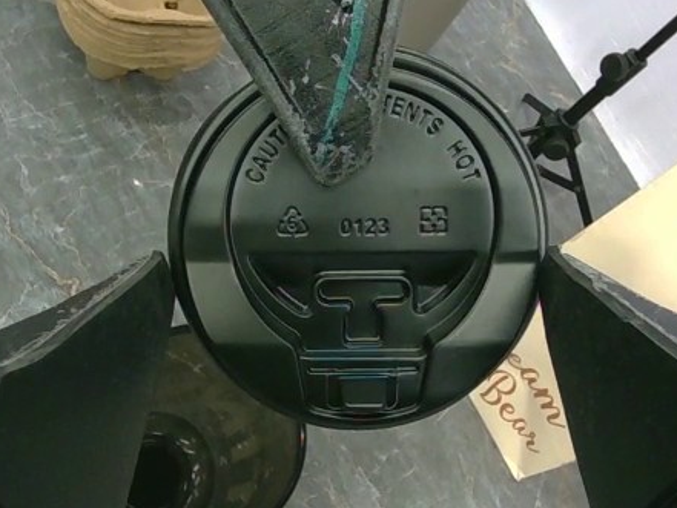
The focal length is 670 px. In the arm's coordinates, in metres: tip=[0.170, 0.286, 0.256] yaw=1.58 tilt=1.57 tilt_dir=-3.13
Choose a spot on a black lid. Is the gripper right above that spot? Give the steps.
Black lid: at (358, 283)
Spot straight below the gripper: (355, 267)
Error right in the picture ≈ -0.001 m
Error up in the picture ≈ -0.007 m
Picture right, in the arm's axes = (cos(yaw), sin(yaw)) = (cos(1.58), sin(1.58)) = (-0.009, 1.000)
Picture up, in the arm's axes = (-sin(yaw), cos(yaw)) = (-1.000, -0.009)
Move = error right × picture right + error up × picture up = -0.001 × (-0.009, 1.000) + (-0.007) × (-1.000, -0.009) = (0.007, -0.001) m
Goal = tip + move = (0.170, 0.286) + (0.007, -0.001) = (0.177, 0.285) m
Distance to move = √(0.007² + (-0.001)²) = 0.007 m
Lined up (within 0.02 m)? 0.007 < 0.02, so yes
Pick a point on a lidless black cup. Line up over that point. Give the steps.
Lidless black cup: at (223, 450)
Spot straight below the gripper: (355, 267)
Error right in the picture ≈ 0.044 m (measured in the arm's xy plane; from this camera angle, the point appears left of the landing spot)
Error up in the picture ≈ 0.030 m (measured in the arm's xy plane; from this camera angle, the point appears below the landing spot)
Picture right, in the arm's axes = (cos(yaw), sin(yaw)) = (cos(1.58), sin(1.58)) = (-0.009, 1.000)
Picture up, in the arm's axes = (-sin(yaw), cos(yaw)) = (-1.000, -0.009)
Move = error right × picture right + error up × picture up = 0.044 × (-0.009, 1.000) + 0.030 × (-1.000, -0.009) = (-0.030, 0.044) m
Goal = tip + move = (0.170, 0.286) + (-0.030, 0.044) = (0.140, 0.330) m
Distance to move = √((-0.030)² + 0.044²) = 0.053 m
Lined up to begin with (within 0.02 m)? 0.053 ≥ 0.02, so no
